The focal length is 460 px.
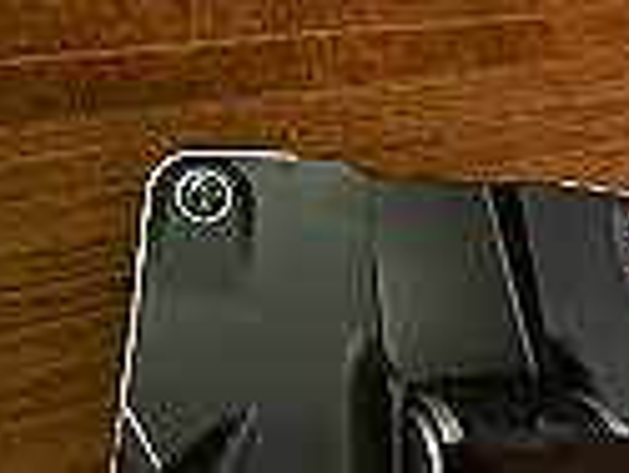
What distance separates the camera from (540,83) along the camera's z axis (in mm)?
943

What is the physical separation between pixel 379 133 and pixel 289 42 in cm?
22.9

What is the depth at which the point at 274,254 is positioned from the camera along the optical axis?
443 mm

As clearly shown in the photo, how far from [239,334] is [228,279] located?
0.171 feet

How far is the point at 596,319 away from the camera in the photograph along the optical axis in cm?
51.0

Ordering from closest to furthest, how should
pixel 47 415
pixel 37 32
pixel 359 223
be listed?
pixel 359 223
pixel 47 415
pixel 37 32

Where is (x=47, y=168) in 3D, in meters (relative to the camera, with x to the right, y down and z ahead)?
(-0.393, -0.100, 0.682)

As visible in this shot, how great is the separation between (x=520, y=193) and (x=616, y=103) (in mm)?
650

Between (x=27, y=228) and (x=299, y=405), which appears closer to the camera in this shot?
(x=299, y=405)

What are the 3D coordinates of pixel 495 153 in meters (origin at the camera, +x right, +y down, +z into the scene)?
(0.350, -0.161, 0.879)

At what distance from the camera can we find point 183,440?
38.4 cm

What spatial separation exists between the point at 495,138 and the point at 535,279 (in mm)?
459

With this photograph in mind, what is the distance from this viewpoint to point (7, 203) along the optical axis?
2.166ft

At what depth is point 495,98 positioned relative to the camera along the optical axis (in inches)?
35.68

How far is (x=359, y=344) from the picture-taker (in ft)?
1.403

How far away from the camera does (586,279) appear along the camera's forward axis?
20.56 inches

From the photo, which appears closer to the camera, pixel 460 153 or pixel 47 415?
pixel 47 415

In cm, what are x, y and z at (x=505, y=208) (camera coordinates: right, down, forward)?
(22.9, -3.3, 54.5)

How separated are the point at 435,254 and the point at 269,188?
0.661 ft

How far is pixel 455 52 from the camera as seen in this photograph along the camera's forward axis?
2.969 feet

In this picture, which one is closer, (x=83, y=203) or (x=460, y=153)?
(x=83, y=203)

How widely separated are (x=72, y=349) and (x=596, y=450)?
25.12 inches

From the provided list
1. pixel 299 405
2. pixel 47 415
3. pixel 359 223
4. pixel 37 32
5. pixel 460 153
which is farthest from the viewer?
pixel 460 153
